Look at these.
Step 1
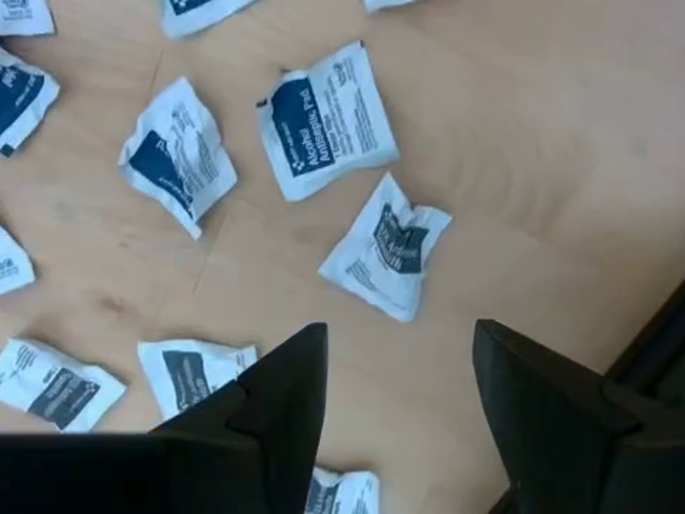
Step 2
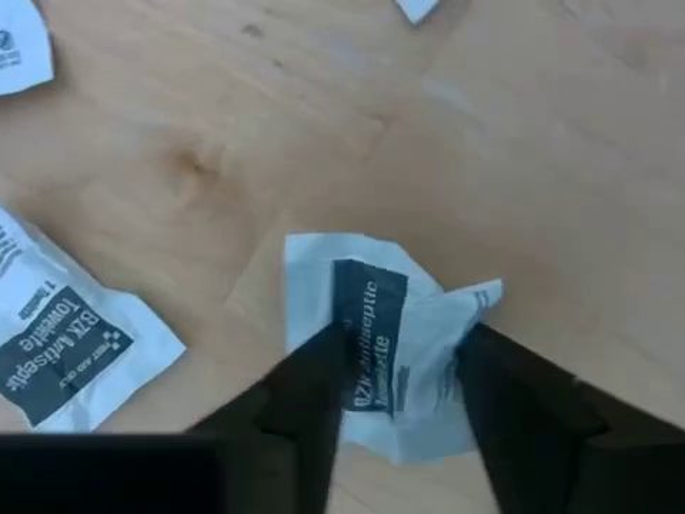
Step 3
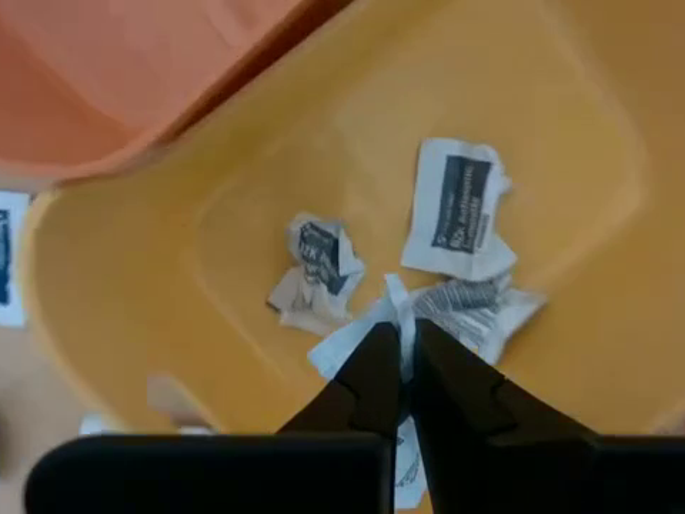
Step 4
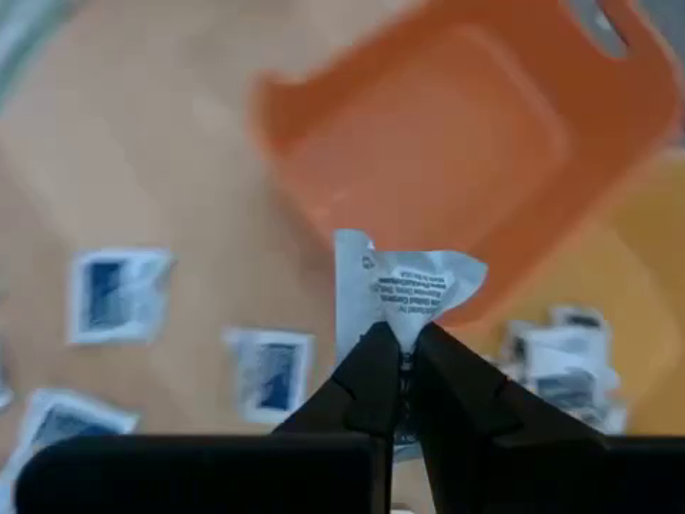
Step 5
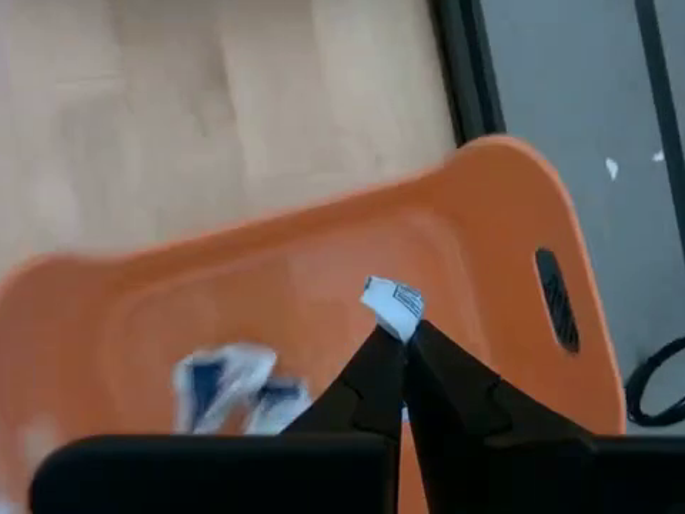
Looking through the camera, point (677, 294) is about 115.4 cm away.
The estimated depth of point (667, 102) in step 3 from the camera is 16.2 cm.
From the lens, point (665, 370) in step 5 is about 112.8 cm away.
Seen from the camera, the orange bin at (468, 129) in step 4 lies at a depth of 28.9 cm.
